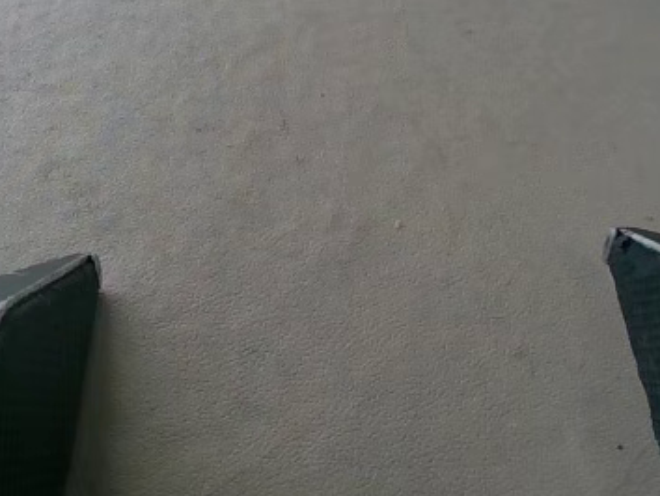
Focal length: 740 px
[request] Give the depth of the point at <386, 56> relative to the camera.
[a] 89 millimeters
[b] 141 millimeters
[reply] b
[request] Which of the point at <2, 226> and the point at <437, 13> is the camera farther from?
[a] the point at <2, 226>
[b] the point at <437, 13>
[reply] b
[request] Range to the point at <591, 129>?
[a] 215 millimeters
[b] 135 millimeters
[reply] b
